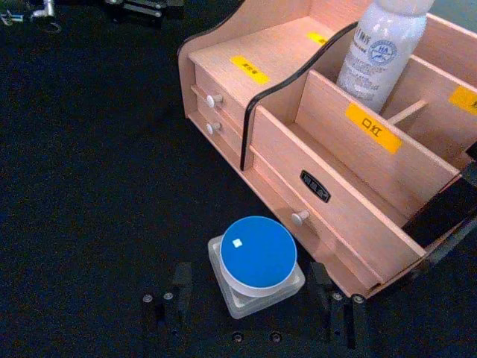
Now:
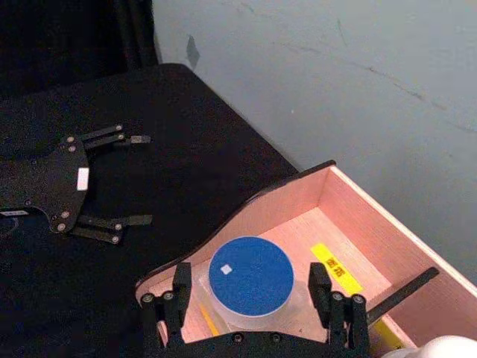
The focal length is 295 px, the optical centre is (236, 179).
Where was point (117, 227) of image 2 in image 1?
[157, 6]
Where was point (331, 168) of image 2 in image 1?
out of view
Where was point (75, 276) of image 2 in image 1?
[108, 91]
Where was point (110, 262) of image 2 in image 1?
[136, 83]
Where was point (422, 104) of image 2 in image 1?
out of view
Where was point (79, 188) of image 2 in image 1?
out of view
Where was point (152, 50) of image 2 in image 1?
out of view
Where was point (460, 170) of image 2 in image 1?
out of view
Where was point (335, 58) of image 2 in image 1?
out of view
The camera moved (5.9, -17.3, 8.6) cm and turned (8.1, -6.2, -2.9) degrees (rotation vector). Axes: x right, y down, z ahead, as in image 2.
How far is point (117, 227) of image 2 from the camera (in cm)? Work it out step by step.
Same point in image 1: (157, 6)
Lens distortion: small
With the camera's turn undone = (157, 6) rotated by (-8.1, 6.2, 2.9) degrees = (202, 58)
Shift in y = 58 - 227 = -169 px
Pixels from centre = 58 - 179 = -121 px
Depth = (focal length * move down - pixels from centre * move ahead) / shift = (295 * (-17.3) - (-121) * 8.6) / (-169) = (-5103.5 - (-1040.6)) / (-169) = -4062.9 / (-169) = 24.0 cm
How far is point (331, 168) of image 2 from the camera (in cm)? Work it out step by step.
Same point in image 1: out of view, so can't triangulate
Depth by eye: about 25.1 cm
